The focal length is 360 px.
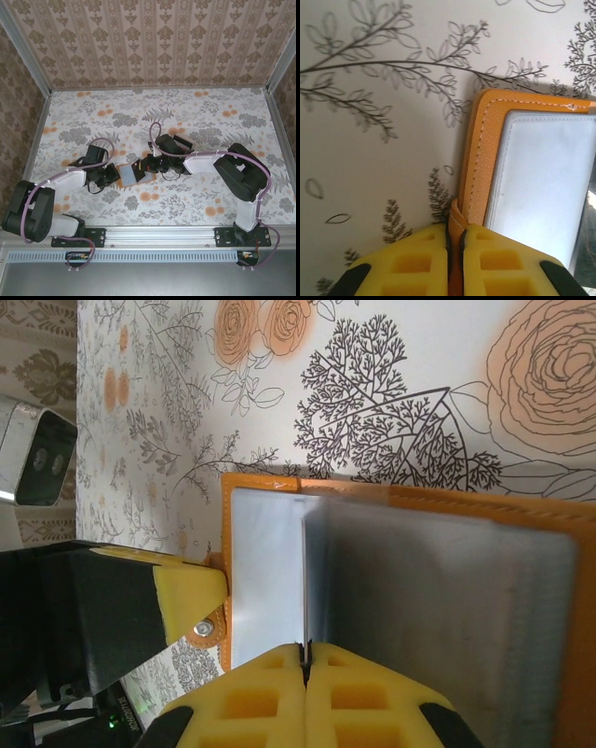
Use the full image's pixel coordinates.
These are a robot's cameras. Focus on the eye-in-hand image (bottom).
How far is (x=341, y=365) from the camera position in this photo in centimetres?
12.6

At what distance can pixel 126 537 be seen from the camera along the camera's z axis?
1.054ft

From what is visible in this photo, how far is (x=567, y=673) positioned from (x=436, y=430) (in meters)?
0.066

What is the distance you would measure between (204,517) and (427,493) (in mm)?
140

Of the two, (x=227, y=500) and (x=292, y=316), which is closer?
(x=292, y=316)

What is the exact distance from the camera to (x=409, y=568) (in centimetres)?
9.8

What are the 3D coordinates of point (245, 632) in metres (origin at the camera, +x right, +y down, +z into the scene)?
(-0.026, 0.050, 0.168)

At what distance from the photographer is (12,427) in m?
0.142

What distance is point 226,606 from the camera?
18.2 cm

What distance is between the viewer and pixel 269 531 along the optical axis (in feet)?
0.489

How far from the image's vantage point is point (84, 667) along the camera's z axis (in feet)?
0.496

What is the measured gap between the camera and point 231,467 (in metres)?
0.183

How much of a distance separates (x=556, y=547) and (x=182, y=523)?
0.667ft

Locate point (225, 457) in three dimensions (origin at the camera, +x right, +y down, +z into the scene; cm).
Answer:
(-3.8, -3.4, 18.6)

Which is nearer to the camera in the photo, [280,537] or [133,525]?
[280,537]

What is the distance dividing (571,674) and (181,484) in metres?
0.211

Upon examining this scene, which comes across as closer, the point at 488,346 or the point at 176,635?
the point at 488,346
